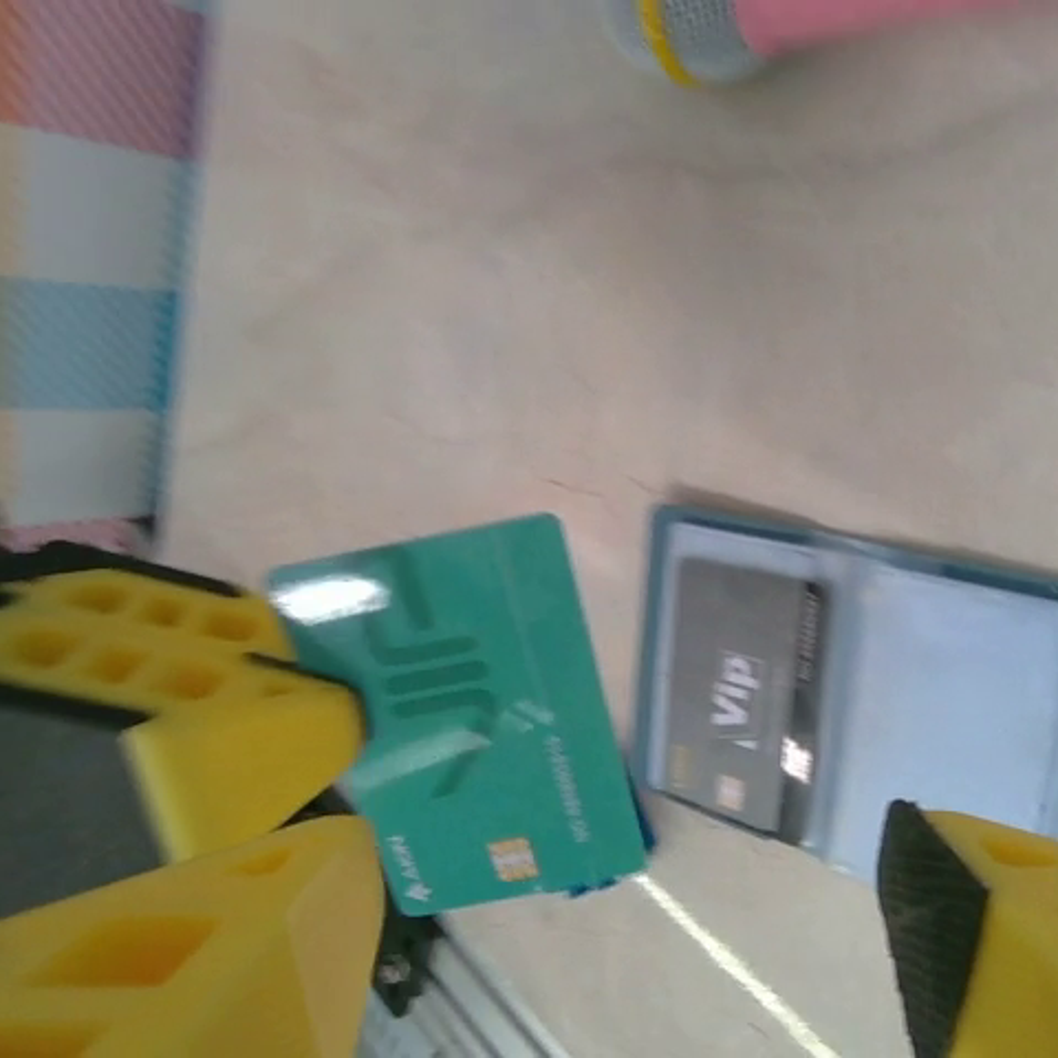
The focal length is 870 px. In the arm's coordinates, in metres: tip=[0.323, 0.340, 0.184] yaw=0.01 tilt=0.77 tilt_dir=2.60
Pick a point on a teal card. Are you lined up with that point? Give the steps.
Teal card: at (490, 787)
Going straight down, the gripper lands at: (1048, 623)
Error right in the picture ≈ -0.065 m
Error up in the picture ≈ -0.019 m
Picture right, in the arm's axes = (cos(yaw), sin(yaw)) = (cos(0.01), sin(0.01)) = (1.000, 0.010)
Picture up, in the arm's axes = (-sin(yaw), cos(yaw)) = (-0.010, 1.000)
Move = error right × picture right + error up × picture up = -0.065 × (1.000, 0.010) + (-0.019) × (-0.010, 1.000) = (-0.065, -0.020) m
New position = tip + move = (0.323, 0.340) + (-0.065, -0.020) = (0.258, 0.320) m
Length of the move = √((-0.065)² + (-0.020)²) = 0.068 m
Lined up (within 0.02 m)? 0.068 ≥ 0.02, so no
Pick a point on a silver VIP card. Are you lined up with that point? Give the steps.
Silver VIP card: at (746, 622)
Going straight down, the gripper lands at: (1048, 623)
Error right in the picture ≈ -0.088 m
Error up in the picture ≈ -0.009 m
Picture right, in the arm's axes = (cos(yaw), sin(yaw)) = (cos(0.01), sin(0.01)) = (1.000, 0.010)
Picture up, in the arm's axes = (-sin(yaw), cos(yaw)) = (-0.010, 1.000)
Move = error right × picture right + error up × picture up = -0.088 × (1.000, 0.010) + (-0.009) × (-0.010, 1.000) = (-0.088, -0.010) m
New position = tip + move = (0.323, 0.340) + (-0.088, -0.010) = (0.235, 0.330) m
Length of the move = √((-0.088)² + (-0.010)²) = 0.089 m
Lined up (within 0.02 m)? 0.089 ≥ 0.02, so no
